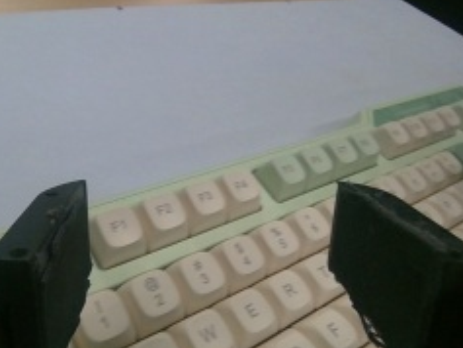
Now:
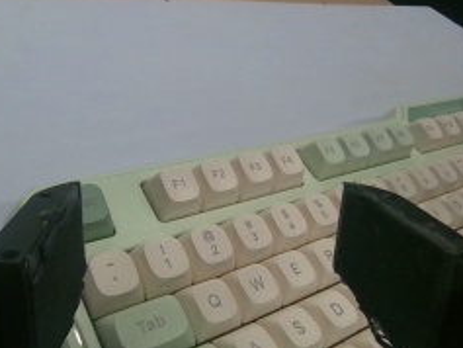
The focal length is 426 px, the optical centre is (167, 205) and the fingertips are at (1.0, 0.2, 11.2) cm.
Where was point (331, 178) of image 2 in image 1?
[292, 199]
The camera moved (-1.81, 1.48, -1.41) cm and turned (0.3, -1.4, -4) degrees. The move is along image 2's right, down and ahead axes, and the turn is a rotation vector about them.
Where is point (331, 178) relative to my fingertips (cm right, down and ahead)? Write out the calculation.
In image 1: (292, 199)
Lens distortion: small
Corrected for the turn = (292, 199) rotated by (-0.3, 1.4, 4) degrees = (303, 210)
Disparity in y = 210 - 178 = 32 px
Pixels from centre = 210 - 205 = 5 px
Depth = (focal length * move down - pixels from centre * move ahead) / disparity = (426 * 1.48 - 5 * (-1.41)) / 32 = (630.48 - (-7.05)) / 32 = 637.53 / 32 = 19.9 cm
Right of the camera = (x - centre x) * depth / focal length = (331 - 167) * 19.9 / 426 = 7.7 cm
Down from the camera = (y - centre y) * depth / focal length = (178 - 205) * 19.9 / 426 = -1.3 cm
Offset = (right, down, depth) - fingertips = (7.7, -1.3, 19.9) - (1.0, 0.2, 11.2) = (6.7, -1.5, 8.7) cm
Is that point where the fingertips would close? no
